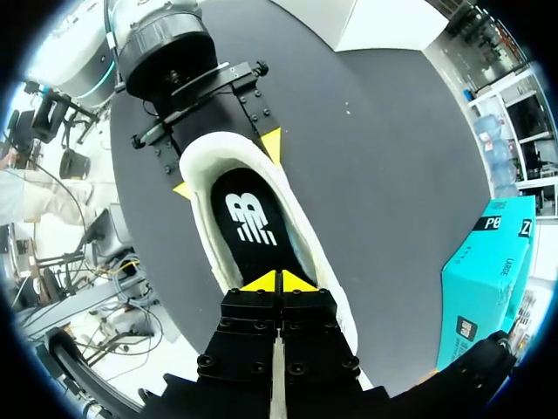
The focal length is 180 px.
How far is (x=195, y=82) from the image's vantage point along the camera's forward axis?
0.395ft

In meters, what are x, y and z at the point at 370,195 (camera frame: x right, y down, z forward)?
(0.111, -0.012, 0.209)

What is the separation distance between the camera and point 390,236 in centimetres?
20.9

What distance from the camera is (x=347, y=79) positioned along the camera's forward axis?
215 millimetres

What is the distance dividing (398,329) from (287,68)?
439 mm

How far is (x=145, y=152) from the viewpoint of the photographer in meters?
0.201

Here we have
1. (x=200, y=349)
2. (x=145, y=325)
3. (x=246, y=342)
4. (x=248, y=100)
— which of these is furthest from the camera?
(x=145, y=325)

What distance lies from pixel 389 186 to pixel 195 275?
0.888ft

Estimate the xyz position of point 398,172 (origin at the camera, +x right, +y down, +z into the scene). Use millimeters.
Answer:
(161, -46, 212)

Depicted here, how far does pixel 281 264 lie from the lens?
0.162 m

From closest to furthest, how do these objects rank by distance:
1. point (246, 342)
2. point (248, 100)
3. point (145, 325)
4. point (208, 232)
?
point (246, 342), point (208, 232), point (248, 100), point (145, 325)

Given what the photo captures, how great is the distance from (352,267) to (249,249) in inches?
5.04

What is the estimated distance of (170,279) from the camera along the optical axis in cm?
19.9

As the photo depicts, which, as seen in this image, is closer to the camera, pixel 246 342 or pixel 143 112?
pixel 246 342

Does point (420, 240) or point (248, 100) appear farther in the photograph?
point (420, 240)

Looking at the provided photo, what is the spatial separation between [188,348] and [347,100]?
142.3 cm

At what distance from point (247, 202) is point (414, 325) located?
34.1 centimetres

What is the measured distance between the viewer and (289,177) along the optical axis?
207 millimetres

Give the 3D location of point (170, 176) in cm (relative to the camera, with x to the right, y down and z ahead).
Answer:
(-10.4, -2.7, 15.1)

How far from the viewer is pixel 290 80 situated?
0.694 ft

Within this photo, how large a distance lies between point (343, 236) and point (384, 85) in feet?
0.821

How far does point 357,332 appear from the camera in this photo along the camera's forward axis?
0.203 meters

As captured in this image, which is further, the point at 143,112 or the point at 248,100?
the point at 143,112
